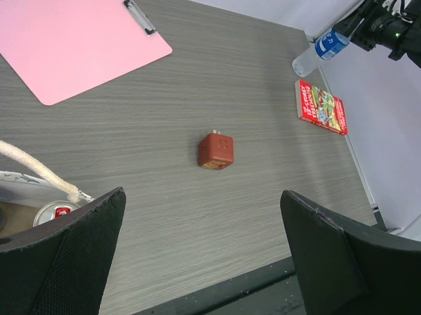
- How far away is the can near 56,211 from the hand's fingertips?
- 22.2 centimetres
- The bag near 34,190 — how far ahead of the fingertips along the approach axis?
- 8.9 centimetres
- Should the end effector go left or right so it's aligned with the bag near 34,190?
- Left
